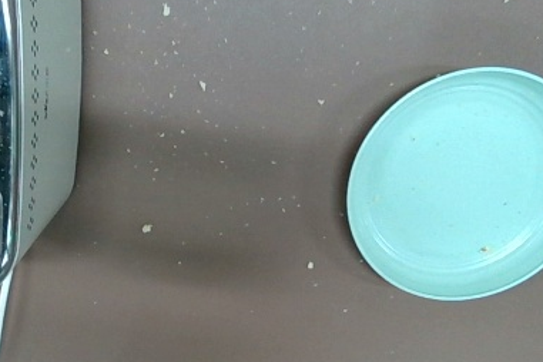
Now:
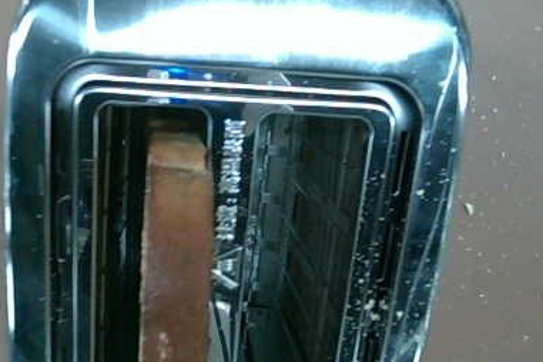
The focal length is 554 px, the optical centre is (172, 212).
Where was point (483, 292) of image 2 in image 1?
[224, 160]
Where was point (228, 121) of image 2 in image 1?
out of view
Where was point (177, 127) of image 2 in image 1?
out of view
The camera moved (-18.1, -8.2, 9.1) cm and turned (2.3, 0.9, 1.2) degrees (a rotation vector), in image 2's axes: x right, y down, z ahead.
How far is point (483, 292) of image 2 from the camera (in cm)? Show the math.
In image 1: (224, 160)
Lens distortion: small
With the camera's turn undone = (224, 160) rotated by (-2.3, -0.9, -1.2) degrees = (214, 181)
Disparity in x = 214 - 483 = -269 px
Pixels from centre = 214 - 172 = 42 px
Depth = (focal length * move right - pixels from centre * move ahead) / disparity = (554 * (-18.1) - 42 * 9.1) / (-269) = (-10027.4 - 382.2) / (-269) = -10409.6 / (-269) = 38.7 cm
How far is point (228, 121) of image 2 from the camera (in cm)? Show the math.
In image 1: out of view, so can't triangulate
Estimated depth: about 17.4 cm
